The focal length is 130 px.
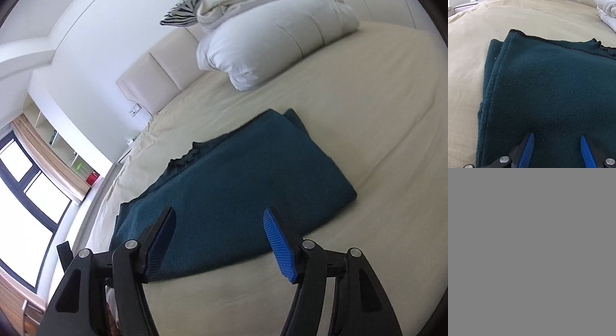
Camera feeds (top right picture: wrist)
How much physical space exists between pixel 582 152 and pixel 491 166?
2.84 inches

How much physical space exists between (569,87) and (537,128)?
6.1 cm

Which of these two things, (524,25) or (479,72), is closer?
(479,72)

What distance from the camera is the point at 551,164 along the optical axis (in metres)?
0.086

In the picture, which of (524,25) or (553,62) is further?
(524,25)

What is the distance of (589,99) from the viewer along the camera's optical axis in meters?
0.131

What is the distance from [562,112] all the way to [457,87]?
0.131m

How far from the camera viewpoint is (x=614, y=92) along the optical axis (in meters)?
0.144

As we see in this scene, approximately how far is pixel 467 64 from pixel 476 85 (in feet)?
0.175

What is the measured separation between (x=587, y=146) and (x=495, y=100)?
0.089 metres

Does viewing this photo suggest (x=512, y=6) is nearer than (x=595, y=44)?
No

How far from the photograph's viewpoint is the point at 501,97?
120 mm

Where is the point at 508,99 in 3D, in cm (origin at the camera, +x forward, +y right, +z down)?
(12.1, -2.2, 1.4)

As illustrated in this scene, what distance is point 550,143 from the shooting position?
9.9 cm

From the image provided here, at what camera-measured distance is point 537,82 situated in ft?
0.466

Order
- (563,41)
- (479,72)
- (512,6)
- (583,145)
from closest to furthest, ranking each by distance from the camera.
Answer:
(583,145), (479,72), (563,41), (512,6)

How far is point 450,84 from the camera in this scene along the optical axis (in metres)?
0.146

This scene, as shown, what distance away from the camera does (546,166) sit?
0.278 feet

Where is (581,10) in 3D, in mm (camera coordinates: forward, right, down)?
(848, 354, -604)

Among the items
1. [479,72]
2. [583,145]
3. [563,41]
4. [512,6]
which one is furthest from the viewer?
[512,6]

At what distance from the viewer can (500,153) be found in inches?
3.54

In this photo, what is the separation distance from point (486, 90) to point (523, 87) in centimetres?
3.8

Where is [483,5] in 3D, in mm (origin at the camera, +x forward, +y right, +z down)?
(593, -295, -449)
